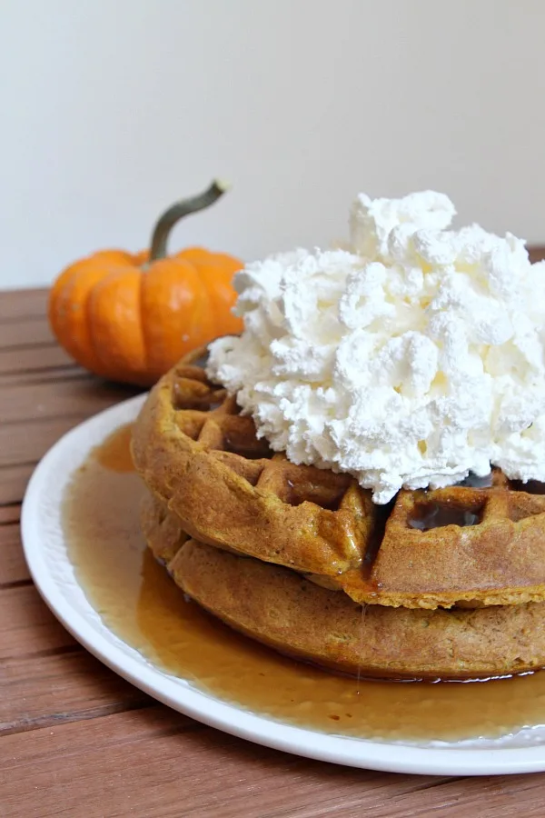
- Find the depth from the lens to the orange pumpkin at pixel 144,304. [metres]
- Approximately 0.582 m
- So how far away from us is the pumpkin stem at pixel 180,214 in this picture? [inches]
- Approximately 23.6 in
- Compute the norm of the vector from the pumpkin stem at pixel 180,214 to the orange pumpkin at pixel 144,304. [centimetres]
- Approximately 4.4 cm
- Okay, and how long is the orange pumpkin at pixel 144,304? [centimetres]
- Approximately 7.8 cm
